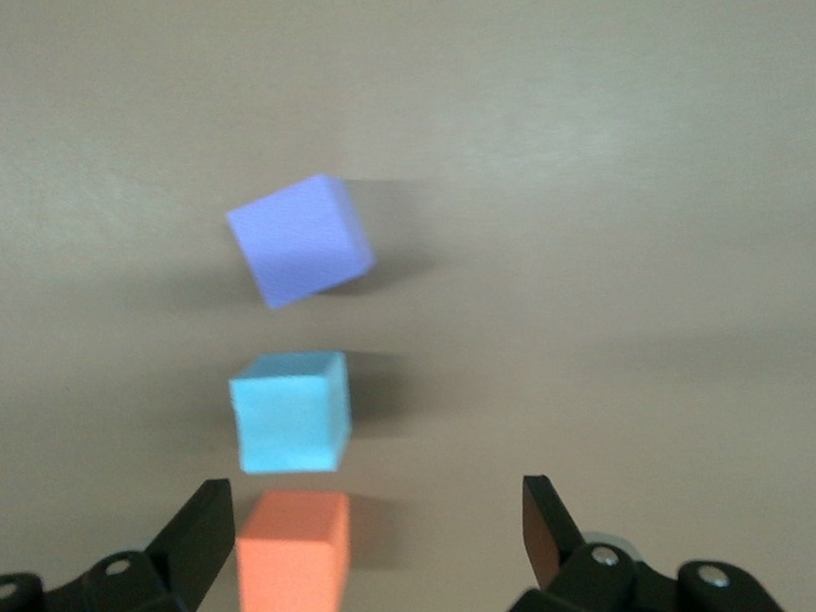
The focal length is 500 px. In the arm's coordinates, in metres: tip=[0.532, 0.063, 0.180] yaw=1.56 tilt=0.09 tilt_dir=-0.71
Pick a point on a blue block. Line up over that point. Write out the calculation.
Blue block: pixel (301, 239)
Where the gripper would land: (407, 347)
Offset right in the picture ≈ -0.053 m
Offset up in the picture ≈ 0.077 m
Picture right, in the arm's axes = (cos(yaw), sin(yaw)) = (cos(1.56), sin(1.56)) = (0.011, 1.000)
Picture up, in the arm's axes = (-sin(yaw), cos(yaw)) = (-1.000, 0.011)
Move = offset right · picture right + offset up · picture up = -0.053 · (0.011, 1.000) + 0.077 · (-1.000, 0.011) = (-0.078, -0.052) m
New position = tip + move = (0.532, 0.063) + (-0.078, -0.052) = (0.454, 0.011) m
Distance to move = √((-0.078)² + (-0.052)²) = 0.094 m
Lined up already (within 0.02 m)? 0.094 ≥ 0.02, so no
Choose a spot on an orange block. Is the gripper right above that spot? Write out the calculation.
Orange block: pixel (293, 541)
Where the gripper would land: (407, 347)
Offset right in the picture ≈ -0.075 m
Offset up in the picture ≈ -0.122 m
Picture right, in the arm's axes = (cos(yaw), sin(yaw)) = (cos(1.56), sin(1.56)) = (0.011, 1.000)
Picture up, in the arm's axes = (-sin(yaw), cos(yaw)) = (-1.000, 0.011)
Move = offset right · picture right + offset up · picture up = -0.075 · (0.011, 1.000) + (-0.122) · (-1.000, 0.011) = (0.121, -0.076) m
New position = tip + move = (0.532, 0.063) + (0.121, -0.076) = (0.653, -0.013) m
Distance to move = √(0.121² + (-0.076)²) = 0.143 m
Lined up (within 0.02 m)? 0.143 ≥ 0.02, so no
